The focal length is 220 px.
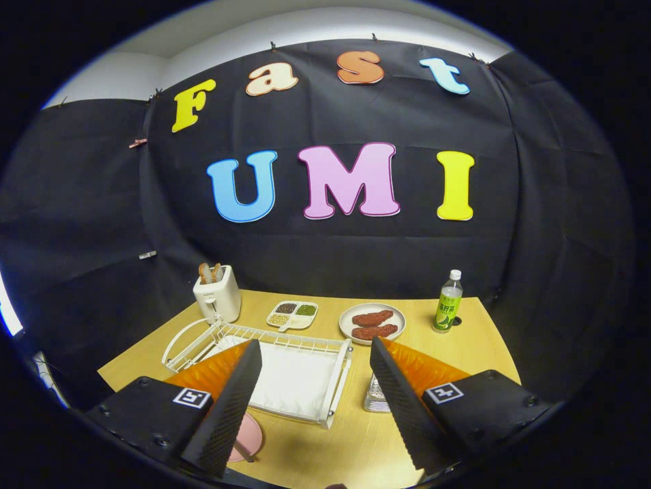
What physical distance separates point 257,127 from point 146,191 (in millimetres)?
726

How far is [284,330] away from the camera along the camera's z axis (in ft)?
1.999

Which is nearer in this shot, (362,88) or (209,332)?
(209,332)

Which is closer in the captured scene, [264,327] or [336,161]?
[264,327]

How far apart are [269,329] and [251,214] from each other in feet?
1.694

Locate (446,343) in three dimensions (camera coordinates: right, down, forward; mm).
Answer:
(336, 304, 487)

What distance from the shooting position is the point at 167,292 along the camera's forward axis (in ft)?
3.252

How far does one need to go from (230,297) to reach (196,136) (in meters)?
0.834

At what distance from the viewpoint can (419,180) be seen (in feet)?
2.350

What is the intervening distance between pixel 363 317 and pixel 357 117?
2.568 ft

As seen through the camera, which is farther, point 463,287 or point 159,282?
point 159,282

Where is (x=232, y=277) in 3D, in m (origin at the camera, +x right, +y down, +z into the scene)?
(-0.343, 0.138, 0.766)

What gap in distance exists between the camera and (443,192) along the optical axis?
71.3cm

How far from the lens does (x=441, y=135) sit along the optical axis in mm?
643

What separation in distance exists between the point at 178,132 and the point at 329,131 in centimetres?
75.8

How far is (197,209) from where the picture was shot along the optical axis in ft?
2.965

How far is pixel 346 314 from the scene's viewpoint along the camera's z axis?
66.8cm

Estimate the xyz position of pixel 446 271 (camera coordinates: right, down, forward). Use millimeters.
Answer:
(492, 119, 802)

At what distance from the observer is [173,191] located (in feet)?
2.928

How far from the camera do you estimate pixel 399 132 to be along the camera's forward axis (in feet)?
2.203

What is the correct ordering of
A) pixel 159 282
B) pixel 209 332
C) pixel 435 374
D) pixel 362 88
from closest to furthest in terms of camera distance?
1. pixel 435 374
2. pixel 209 332
3. pixel 362 88
4. pixel 159 282

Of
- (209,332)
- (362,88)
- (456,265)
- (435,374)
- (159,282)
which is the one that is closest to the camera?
(435,374)

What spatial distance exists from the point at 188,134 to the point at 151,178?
0.360 meters
